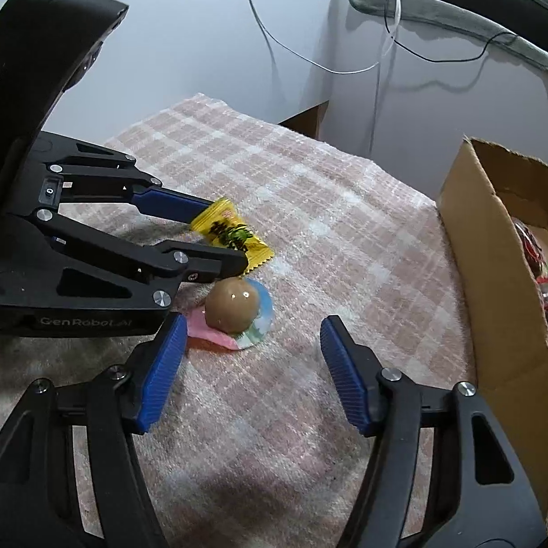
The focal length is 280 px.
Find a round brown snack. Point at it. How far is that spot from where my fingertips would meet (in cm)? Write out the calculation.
Where the fingertips would meet: pixel (253, 324), depth ≈ 12.9 cm
Round brown snack: pixel (232, 300), depth ≈ 12.6 cm
Forward = object depth - fingertip depth = 12.6 - 12.9 = -0.3 cm
Right of the fingertips ≈ -1.0 cm
Down from the fingertips ≈ -1.3 cm
Straight-line distance = sqrt(forward^2 + right^2 + down^2) = sqrt((-0.3)^2 + (-1.0)^2 + (-1.3)^2) = 1.7 cm
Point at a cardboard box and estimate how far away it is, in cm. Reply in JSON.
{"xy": [484, 225], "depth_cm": 11.0}
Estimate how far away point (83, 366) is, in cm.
11.9
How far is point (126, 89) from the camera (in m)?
0.267
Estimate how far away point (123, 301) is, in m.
0.084
